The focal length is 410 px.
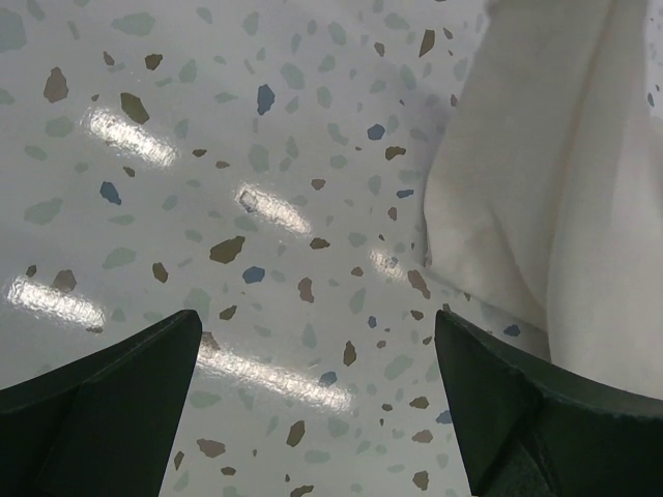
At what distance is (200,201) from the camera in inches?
10.65

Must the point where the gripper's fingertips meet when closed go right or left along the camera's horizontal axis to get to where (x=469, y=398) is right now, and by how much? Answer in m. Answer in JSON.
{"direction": "right", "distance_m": 0.044}

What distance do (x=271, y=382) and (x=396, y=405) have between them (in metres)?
0.109

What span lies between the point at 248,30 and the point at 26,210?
182 mm

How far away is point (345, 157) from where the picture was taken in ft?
1.010

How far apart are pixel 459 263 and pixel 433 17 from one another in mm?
208

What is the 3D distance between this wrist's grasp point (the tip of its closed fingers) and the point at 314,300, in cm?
15.6

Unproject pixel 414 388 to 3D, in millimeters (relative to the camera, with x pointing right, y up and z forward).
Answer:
(65, -116, 340)

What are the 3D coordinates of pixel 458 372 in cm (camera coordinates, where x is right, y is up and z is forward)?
(3.6, -3.6, 12.0)

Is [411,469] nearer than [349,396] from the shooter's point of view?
No

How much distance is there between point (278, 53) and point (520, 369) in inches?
10.67

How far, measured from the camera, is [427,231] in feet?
1.109

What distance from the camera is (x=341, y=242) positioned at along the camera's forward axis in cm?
31.0

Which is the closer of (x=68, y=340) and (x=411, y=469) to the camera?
(x=68, y=340)

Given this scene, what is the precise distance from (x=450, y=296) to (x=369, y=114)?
16.7 cm

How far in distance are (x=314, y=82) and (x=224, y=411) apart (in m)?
0.246

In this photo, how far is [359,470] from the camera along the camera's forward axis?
324mm

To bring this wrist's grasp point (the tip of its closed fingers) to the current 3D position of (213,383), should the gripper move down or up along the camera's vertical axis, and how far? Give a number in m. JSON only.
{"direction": "down", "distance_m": 0.067}

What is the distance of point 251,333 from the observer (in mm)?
287

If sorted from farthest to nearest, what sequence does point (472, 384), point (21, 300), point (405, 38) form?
point (405, 38), point (21, 300), point (472, 384)

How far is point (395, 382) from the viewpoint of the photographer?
0.333 m

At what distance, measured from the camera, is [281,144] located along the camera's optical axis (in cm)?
28.9

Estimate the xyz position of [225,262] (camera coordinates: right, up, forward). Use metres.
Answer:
(-0.078, -0.007, 0.278)

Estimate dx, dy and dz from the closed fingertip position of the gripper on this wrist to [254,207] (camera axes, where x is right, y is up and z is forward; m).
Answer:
(-0.051, 0.055, 0.136)

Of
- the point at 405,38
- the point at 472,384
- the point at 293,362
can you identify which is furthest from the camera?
the point at 405,38

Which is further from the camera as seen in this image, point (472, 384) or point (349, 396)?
point (349, 396)

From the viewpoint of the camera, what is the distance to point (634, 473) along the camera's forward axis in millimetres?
55
